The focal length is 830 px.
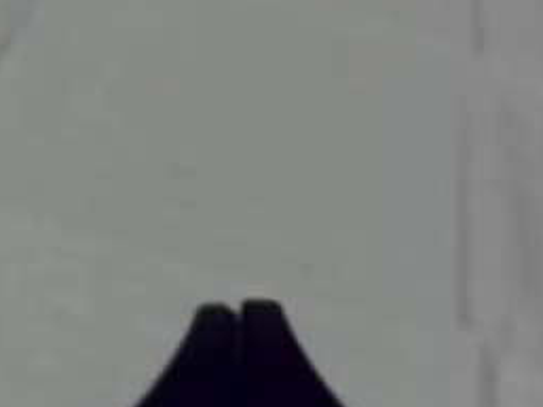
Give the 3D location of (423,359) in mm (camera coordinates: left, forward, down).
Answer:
(-59, 316, 62)

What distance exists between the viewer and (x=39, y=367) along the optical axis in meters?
0.271

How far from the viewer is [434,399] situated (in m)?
0.307

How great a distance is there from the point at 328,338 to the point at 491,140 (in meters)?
0.149

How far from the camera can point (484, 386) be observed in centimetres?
31.5

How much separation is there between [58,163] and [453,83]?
0.208 m

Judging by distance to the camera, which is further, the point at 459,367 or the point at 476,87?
the point at 476,87

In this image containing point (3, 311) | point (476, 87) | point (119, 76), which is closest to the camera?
point (3, 311)

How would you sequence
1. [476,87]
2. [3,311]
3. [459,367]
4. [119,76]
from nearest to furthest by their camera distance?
[3,311], [459,367], [119,76], [476,87]

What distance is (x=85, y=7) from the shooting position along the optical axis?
38.5 centimetres

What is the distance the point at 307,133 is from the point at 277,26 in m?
0.072

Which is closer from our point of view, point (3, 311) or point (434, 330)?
point (3, 311)

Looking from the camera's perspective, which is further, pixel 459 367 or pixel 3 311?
pixel 459 367

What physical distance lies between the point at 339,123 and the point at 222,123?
0.182 ft

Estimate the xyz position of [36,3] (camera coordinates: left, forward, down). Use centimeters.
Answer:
(11.4, 37.8, -9.6)

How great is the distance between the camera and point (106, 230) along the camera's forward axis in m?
0.312

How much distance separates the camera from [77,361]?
0.276 m

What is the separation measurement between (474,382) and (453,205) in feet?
0.288

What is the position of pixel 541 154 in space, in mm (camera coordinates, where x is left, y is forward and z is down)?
(-137, 401, -23)

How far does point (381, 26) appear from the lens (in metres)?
0.433

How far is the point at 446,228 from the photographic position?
0.358 metres

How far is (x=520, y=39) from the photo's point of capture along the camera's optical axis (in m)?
0.458

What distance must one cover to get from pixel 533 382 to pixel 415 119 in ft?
0.467
